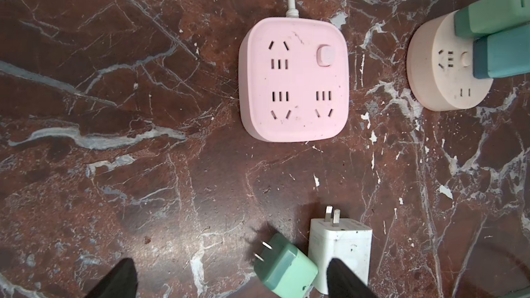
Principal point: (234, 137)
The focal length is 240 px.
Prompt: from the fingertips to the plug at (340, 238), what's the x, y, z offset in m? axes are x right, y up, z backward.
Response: (0.099, -0.036, -0.126)

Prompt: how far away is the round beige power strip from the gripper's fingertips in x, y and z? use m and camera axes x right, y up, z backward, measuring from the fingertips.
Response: (0.226, 0.102, -0.159)

